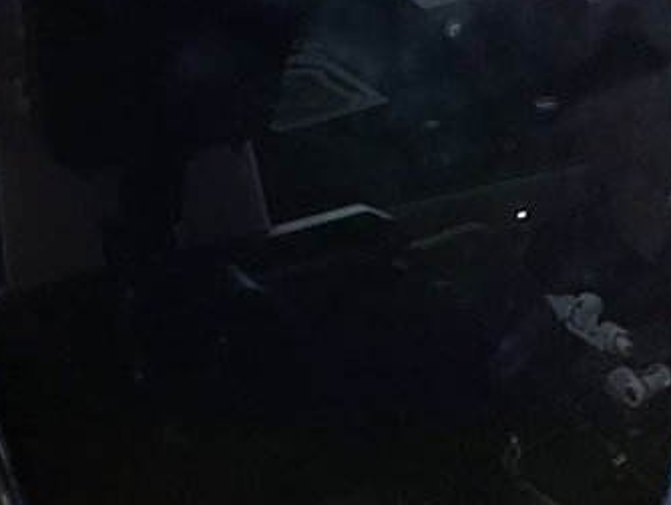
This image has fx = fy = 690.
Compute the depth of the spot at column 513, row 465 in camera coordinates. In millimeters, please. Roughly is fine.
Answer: 68 millimeters
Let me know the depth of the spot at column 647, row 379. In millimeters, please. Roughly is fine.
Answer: 65 millimeters
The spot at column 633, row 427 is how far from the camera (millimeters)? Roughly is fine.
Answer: 67 millimeters
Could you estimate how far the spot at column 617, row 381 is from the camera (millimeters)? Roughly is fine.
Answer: 64 millimeters
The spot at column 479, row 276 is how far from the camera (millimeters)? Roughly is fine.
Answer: 58 millimeters
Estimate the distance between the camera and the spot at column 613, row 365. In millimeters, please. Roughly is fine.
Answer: 64 millimeters
